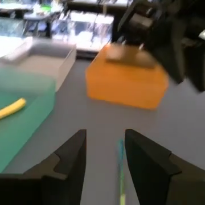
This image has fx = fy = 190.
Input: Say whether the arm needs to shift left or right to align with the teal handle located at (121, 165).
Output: Right for the teal handle located at (121, 165).
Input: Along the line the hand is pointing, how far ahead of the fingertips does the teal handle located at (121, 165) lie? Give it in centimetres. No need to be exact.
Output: Something like 15 cm.
